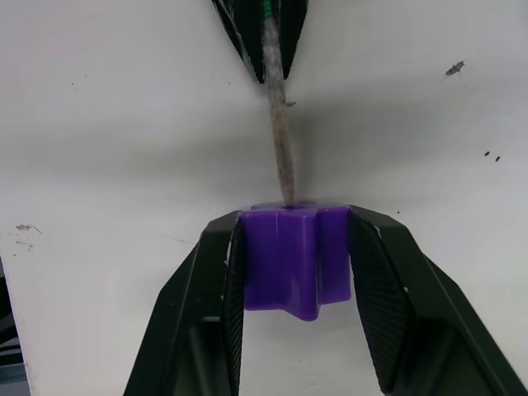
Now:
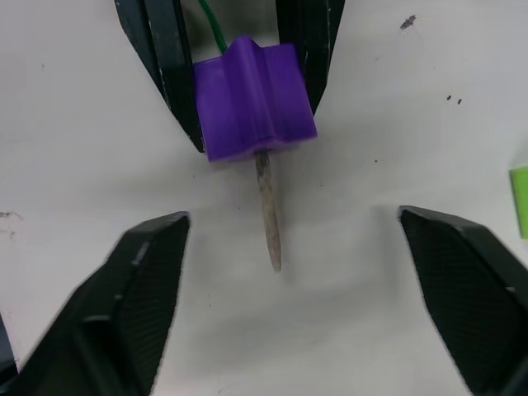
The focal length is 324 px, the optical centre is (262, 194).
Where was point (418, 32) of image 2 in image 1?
[464, 81]
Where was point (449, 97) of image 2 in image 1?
[487, 153]
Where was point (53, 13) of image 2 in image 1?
[87, 31]
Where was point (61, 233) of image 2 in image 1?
[76, 250]
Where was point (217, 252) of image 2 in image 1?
hidden
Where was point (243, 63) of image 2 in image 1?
moved
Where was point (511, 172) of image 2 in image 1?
out of view
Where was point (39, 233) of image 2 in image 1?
[55, 249]
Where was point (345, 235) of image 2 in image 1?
hidden
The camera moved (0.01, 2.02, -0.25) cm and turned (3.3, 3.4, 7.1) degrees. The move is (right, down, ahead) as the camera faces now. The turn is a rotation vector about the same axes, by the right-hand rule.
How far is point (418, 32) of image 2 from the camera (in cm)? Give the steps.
In image 1: (464, 81)
Lens distortion: small
Without the rotation = (464, 81) rotated by (-3.3, -3.4, -7.1) degrees = (421, 83)
Disparity in y = 83 − 32 = 51 px
Pixels from centre = 83 − 194 = -111 px
Depth = (focal length × move down − pixels from centre × move ahead) ÷ disparity = (324 × 2.02 − (-111) × (-0.25)) ÷ 51 = (654.48 − 27.75) ÷ 51 = 626.73 ÷ 51 = 12.3 cm
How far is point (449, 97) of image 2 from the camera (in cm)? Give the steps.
In image 1: (487, 153)
Lens distortion: small
Without the rotation = (487, 153) rotated by (-3.3, -3.4, -7.1) degrees = (453, 148)
Disparity in y = 148 − 97 = 51 px
Pixels from centre = 148 − 194 = -46 px
Depth = (focal length × move down − pixels from centre × move ahead) ÷ disparity = (324 × 2.02 − (-46) × (-0.25)) ÷ 51 = (654.48 − 11.5) ÷ 51 = 642.98 ÷ 51 = 12.6 cm
